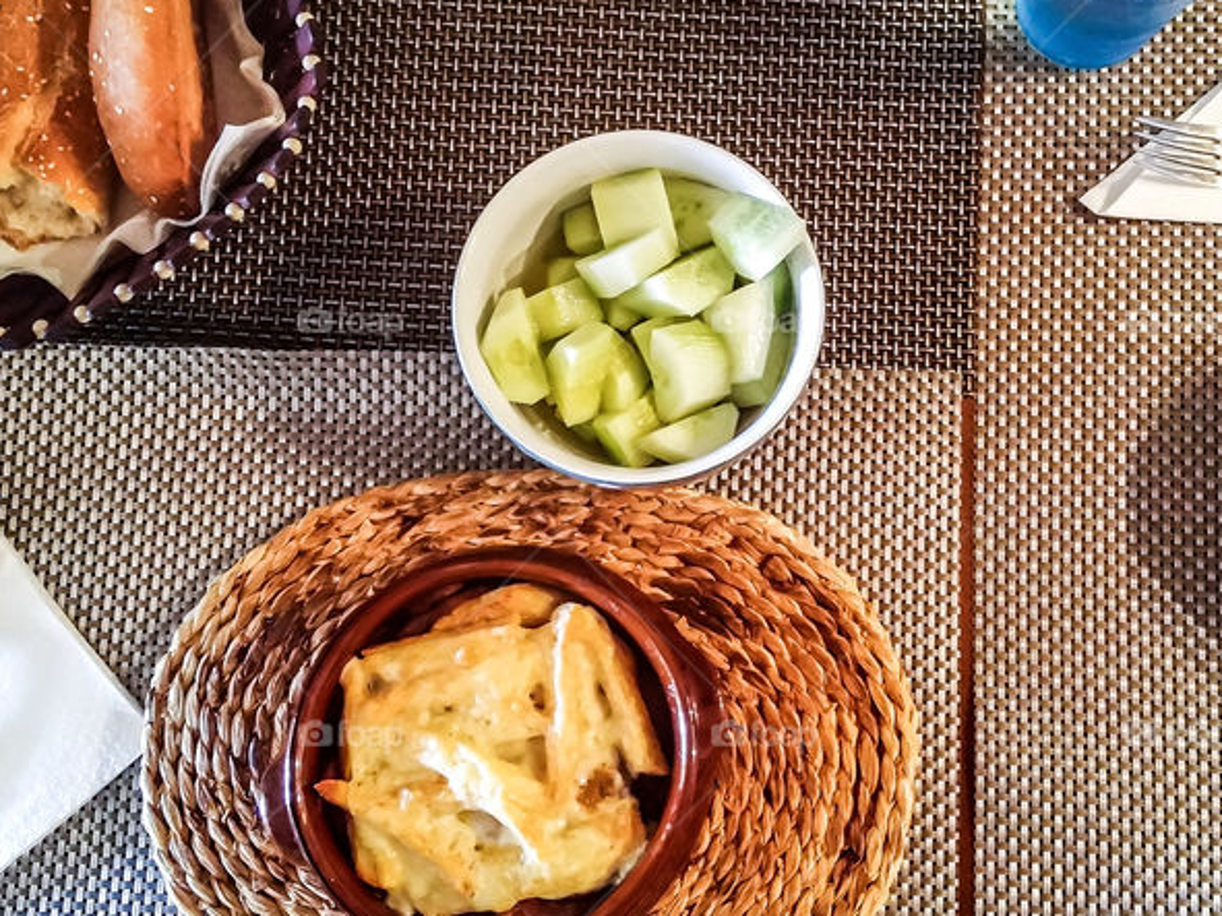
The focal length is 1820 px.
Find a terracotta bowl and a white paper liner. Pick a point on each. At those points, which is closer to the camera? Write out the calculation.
Terracotta bowl: pixel (656, 795), depth ≈ 61.1 cm
White paper liner: pixel (131, 224), depth ≈ 68.0 cm
Compare the depths: 61.1 < 68.0
Closer to the camera: terracotta bowl
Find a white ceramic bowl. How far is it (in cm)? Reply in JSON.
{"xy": [538, 234], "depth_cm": 68.3}
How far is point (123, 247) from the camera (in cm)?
68.8
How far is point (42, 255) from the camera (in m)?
0.69
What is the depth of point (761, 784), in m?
0.65
